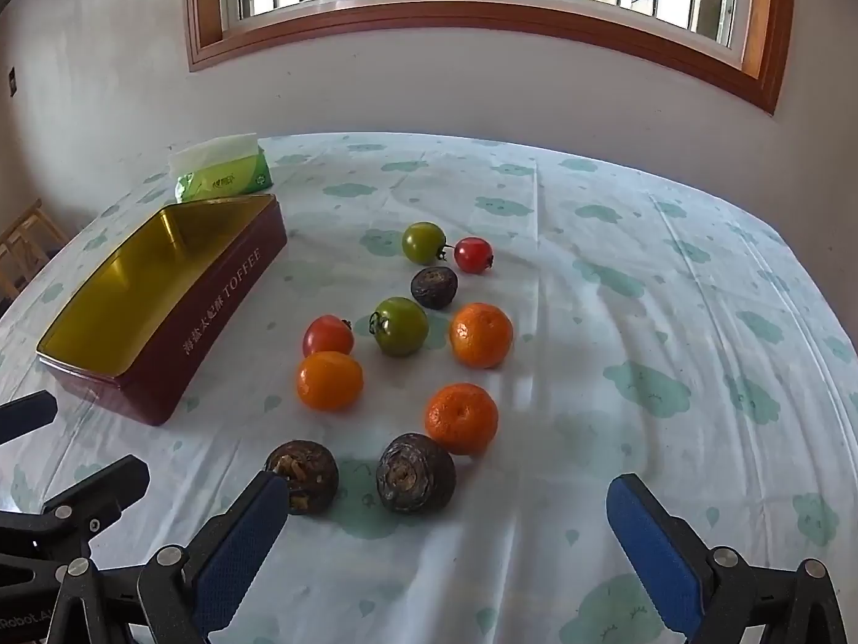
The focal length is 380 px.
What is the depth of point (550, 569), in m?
0.163
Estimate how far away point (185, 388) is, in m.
0.225
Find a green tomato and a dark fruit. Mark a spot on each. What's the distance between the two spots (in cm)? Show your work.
Green tomato: pixel (398, 323), depth ≈ 23.0 cm
Dark fruit: pixel (415, 473), depth ≈ 17.2 cm
Difference across the image ≈ 7.7 cm
Depth difference = 23.0 - 17.2 = 5.8 cm
Straight-line distance = sqrt(difference across the image^2 + depth difference^2) = sqrt(7.7^2 + 5.8^2) = 9.6 cm
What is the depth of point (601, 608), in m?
0.147
